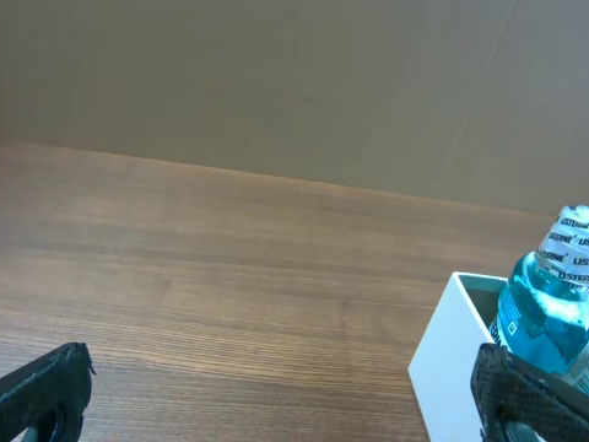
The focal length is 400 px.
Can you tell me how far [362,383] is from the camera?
0.307 m

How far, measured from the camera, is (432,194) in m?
0.643

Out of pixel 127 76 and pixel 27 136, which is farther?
pixel 27 136

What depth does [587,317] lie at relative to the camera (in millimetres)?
204

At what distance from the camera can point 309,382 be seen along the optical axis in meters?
0.299

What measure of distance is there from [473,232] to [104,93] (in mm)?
552

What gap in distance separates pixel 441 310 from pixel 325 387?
10.2 centimetres

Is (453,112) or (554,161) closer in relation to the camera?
(453,112)

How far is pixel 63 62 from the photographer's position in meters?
0.530

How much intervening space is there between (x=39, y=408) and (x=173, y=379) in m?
0.222

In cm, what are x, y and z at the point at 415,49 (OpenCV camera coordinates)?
(16.1, -22.8, 53.3)

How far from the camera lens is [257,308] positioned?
359 mm

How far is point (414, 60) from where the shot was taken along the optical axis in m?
0.540

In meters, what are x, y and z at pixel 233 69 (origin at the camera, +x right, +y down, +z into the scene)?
(-0.083, -0.206, 0.540)

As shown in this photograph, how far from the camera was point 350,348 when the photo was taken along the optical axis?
0.336m

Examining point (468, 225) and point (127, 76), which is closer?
point (127, 76)

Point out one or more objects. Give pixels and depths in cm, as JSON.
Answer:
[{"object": "bottle", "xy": [560, 301], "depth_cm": 20.5}]

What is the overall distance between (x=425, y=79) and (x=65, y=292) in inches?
19.90
